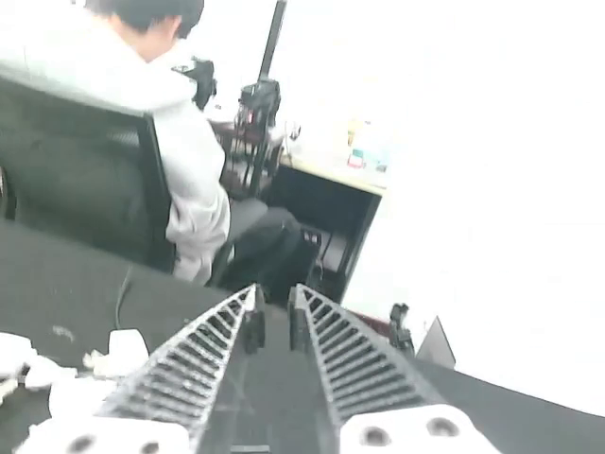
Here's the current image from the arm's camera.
Is pixel (499, 83) in front of pixel (295, 164), as seen from the camera?
=> Yes.
What's the depth of pixel (551, 251) in this frame? No need to be exact.
=> ~1.5 meters.
Which is nearer in depth, pixel (401, 272) or pixel (87, 187)?
=> Pixel (87, 187).
Guess how far pixel (311, 81) is from the lens. No need to be exact.
=> ~1.8 meters.
Checking: how far is pixel (585, 165) from my camera right now? No need to be exact.
=> ~1.4 meters.
